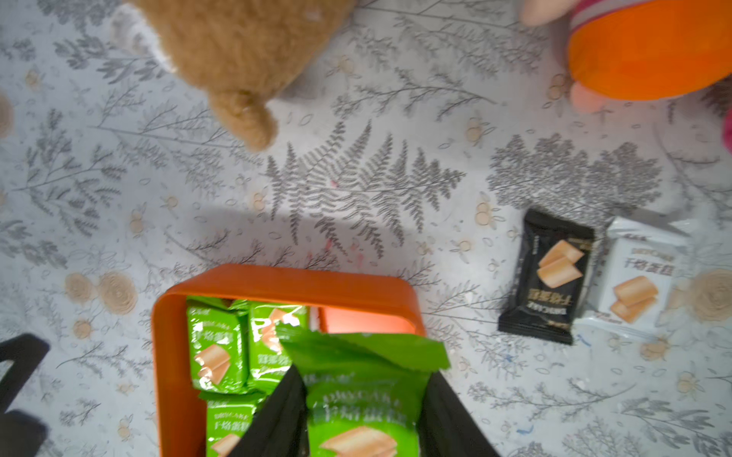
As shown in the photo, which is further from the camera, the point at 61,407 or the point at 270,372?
the point at 61,407

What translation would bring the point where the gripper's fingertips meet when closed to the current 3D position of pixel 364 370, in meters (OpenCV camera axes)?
(0.000, -0.011, -0.019)

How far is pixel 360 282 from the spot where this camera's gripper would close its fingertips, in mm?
103

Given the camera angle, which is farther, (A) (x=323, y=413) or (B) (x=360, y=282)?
(B) (x=360, y=282)

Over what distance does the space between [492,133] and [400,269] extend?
0.393ft

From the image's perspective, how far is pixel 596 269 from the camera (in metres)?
0.19

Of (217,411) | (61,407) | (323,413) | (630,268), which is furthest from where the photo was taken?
(61,407)

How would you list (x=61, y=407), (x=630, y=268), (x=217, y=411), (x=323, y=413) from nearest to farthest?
(x=323, y=413) → (x=630, y=268) → (x=217, y=411) → (x=61, y=407)

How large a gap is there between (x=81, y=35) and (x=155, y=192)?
13.1 cm

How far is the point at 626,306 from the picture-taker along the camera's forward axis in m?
0.18

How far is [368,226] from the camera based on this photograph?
20.9cm

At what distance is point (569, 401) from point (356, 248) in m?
0.21

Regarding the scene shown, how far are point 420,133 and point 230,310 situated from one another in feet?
0.63

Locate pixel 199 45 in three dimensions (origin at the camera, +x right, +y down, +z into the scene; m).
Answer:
(-0.077, -0.080, 0.120)

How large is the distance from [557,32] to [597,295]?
17.7 cm

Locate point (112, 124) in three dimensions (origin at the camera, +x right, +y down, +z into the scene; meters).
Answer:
(-0.214, -0.083, 0.219)

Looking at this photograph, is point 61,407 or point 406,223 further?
point 61,407

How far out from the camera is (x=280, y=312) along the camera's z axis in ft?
0.62

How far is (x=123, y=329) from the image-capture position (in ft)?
0.81

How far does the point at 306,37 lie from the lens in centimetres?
14.1

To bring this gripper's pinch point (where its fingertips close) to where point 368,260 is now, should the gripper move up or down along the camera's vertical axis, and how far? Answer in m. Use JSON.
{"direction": "up", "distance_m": 0.026}

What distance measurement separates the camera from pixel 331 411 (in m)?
0.07

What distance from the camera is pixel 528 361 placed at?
0.21m

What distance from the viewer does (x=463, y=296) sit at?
208mm

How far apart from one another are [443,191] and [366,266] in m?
0.08

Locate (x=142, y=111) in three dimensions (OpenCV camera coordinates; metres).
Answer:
(-0.184, -0.091, 0.215)

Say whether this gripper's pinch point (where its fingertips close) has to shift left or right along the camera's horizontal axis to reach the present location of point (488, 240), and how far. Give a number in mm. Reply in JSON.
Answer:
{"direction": "right", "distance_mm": 98}
